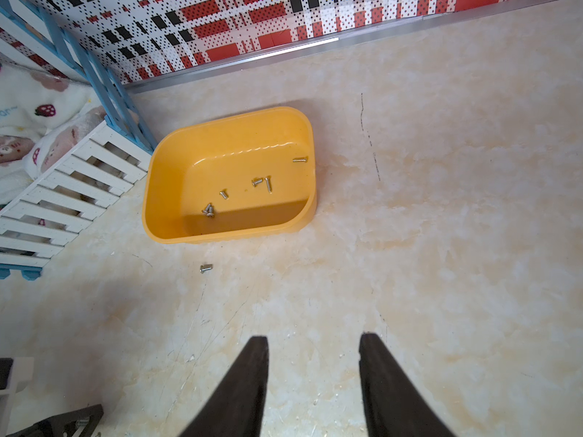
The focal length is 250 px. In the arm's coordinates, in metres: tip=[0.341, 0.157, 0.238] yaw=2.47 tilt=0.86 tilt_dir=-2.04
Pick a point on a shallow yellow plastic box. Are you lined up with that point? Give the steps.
Shallow yellow plastic box: at (209, 158)
Spot straight below the gripper: (351, 330)
Offset right in the image ≈ -0.222 m
Offset up in the image ≈ 0.247 m
Image right, in the arm's axes = (cos(yaw), sin(yaw)) = (cos(2.47), sin(2.47)) = (-0.783, 0.622)
Image up, in the arm's axes = (-sin(yaw), cos(yaw)) = (-0.622, -0.783)
Move = offset right * image right + offset up * image up = -0.222 * (-0.783, 0.622) + 0.247 * (-0.622, -0.783) = (0.020, -0.331) m
Goal = tip + move = (0.341, 0.157) + (0.020, -0.331) = (0.361, -0.174) m
Distance to move = sqrt(0.020^2 + (-0.331)^2) = 0.332 m
Lined up (within 0.02 m)? 0.332 >= 0.02, so no
